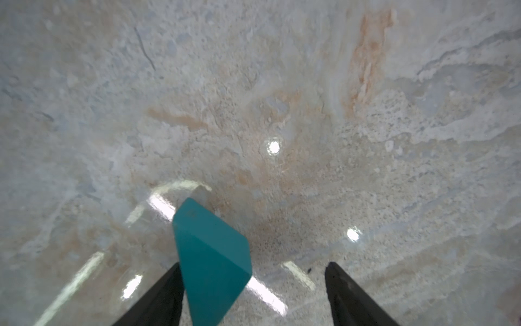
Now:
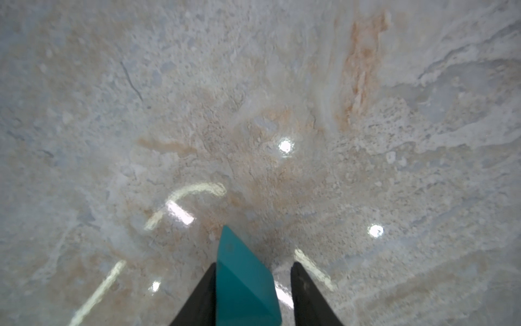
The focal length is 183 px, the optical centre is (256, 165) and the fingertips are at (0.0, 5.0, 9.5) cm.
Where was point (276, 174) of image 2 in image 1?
[284, 155]
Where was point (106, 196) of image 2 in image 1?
[110, 167]
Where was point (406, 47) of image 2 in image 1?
[408, 44]
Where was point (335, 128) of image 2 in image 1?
[341, 114]
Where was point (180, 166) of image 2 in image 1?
[189, 140]
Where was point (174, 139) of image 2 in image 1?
[185, 112]
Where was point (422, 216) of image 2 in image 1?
[413, 202]
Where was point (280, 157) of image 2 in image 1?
[289, 138]
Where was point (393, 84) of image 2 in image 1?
[394, 77]
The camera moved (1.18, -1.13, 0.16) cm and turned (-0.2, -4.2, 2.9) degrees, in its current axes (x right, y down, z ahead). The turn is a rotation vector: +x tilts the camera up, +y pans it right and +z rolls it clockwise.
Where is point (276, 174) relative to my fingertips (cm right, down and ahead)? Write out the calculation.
Match in image 1: (284, 155)
Lens distortion: small
Without the rotation = (284, 155) rotated by (0.2, 4.2, -2.9) degrees = (297, 152)
Disparity in y = 152 - 174 = -22 px
Pixels from centre = 152 - 165 = -13 px
Depth = (focal length * move down - pixels from centre * move ahead) / disparity = (183 * (-1.13) - (-13) * 0.16) / (-22) = (-206.79 - (-2.08)) / (-22) = -204.71 / (-22) = 9.3 cm
Right of the camera = (x - centre x) * depth / focal length = (276 - 256) * 9.3 / 183 = 1.0 cm
Down from the camera = (y - centre y) * depth / focal length = (174 - 165) * 9.3 / 183 = 0.5 cm
From the fingertips = (right, down, depth) - fingertips = (1.0, 0.5, 9.3) - (0.0, 5.0, 9.5) = (1.0, -4.5, -0.2) cm
Between the fingers? no
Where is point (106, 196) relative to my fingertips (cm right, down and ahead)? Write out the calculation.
Match in image 1: (110, 167)
Lens distortion: small
Without the rotation = (110, 167) rotated by (0.2, 4.2, -2.9) degrees = (131, 173)
Disparity in x = 131 - 106 = 25 px
Pixels from centre = 131 - 256 = -125 px
Depth = (focal length * move right - pixels from centre * move ahead) / disparity = (183 * 1.18 - (-125) * 0.16) / 25 = (215.94 - (-20)) / 25 = 235.94 / 25 = 9.4 cm
Right of the camera = (x - centre x) * depth / focal length = (106 - 256) * 9.4 / 183 = -7.7 cm
Down from the camera = (y - centre y) * depth / focal length = (196 - 165) * 9.4 / 183 = 1.6 cm
From the fingertips = (right, down, depth) - fingertips = (-7.7, 1.6, 9.4) - (0.0, 5.0, 9.5) = (-7.7, -3.4, -0.1) cm
Between the fingers? no
